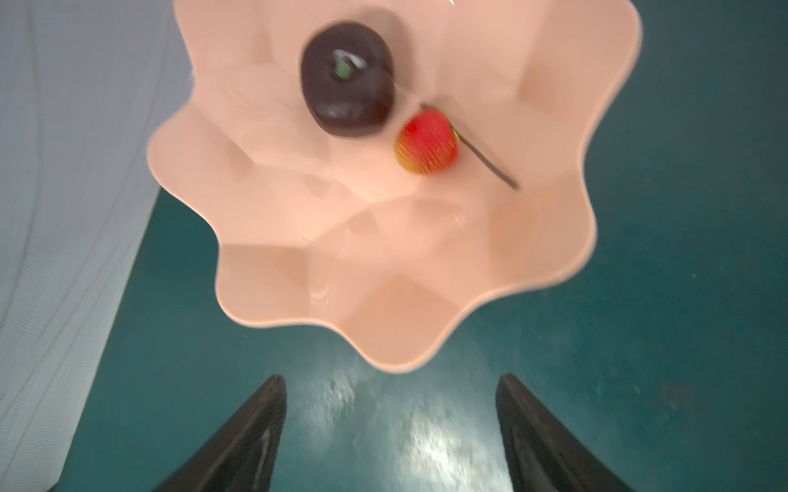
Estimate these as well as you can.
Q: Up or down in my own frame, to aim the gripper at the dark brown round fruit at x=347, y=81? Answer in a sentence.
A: In the gripper's frame, pointing straight at the dark brown round fruit at x=347, y=81 requires the gripper to move up.
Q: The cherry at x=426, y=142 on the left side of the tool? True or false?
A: False.
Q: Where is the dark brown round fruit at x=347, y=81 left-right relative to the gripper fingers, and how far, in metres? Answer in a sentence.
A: The left/right gap between the gripper fingers and the dark brown round fruit at x=347, y=81 measures 0.022 metres to the left.
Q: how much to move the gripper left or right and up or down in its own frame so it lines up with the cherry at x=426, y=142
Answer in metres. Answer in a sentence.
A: To line the gripper up with the cherry at x=426, y=142 in its own frame, it should move 0.024 metres to the right and 0.062 metres up.
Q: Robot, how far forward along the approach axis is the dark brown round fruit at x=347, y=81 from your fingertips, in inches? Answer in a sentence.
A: Ignoring sideways offset, the dark brown round fruit at x=347, y=81 is ahead of the fingertips along the gripper's pointing direction by 4.6 inches.
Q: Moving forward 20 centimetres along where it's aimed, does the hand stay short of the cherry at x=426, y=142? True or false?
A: False.
